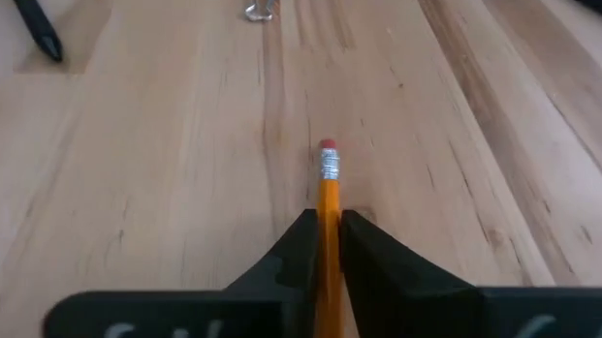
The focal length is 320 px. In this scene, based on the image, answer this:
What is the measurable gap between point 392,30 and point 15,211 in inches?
6.21

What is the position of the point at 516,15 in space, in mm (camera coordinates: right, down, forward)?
(116, -83, 166)

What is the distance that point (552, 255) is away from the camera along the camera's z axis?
0.326 feet

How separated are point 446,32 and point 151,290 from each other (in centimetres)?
16.4

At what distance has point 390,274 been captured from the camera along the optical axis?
6.3 centimetres

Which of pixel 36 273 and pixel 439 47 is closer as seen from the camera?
pixel 36 273

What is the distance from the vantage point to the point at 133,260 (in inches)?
3.35

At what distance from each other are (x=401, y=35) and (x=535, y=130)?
7.1 centimetres

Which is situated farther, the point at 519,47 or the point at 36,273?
the point at 519,47

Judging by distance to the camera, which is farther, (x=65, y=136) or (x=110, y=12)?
(x=110, y=12)

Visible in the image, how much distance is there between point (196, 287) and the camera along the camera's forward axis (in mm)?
83

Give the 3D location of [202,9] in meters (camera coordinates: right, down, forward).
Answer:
(-0.044, -0.072, 0.140)

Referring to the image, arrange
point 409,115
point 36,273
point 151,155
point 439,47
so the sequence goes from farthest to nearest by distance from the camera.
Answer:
point 439,47 → point 409,115 → point 151,155 → point 36,273

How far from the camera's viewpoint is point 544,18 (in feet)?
0.55

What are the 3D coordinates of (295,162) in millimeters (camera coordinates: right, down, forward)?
(-2, -2, 106)

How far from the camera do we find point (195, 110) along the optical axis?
0.11 m

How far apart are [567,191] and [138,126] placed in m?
0.15

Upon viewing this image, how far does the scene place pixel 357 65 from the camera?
133mm

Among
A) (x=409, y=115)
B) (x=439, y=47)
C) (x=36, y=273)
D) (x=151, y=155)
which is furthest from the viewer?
(x=439, y=47)

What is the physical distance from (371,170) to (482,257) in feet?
0.14

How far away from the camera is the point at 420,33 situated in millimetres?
149

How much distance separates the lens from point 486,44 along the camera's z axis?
0.495 feet

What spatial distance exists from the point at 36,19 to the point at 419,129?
155 millimetres
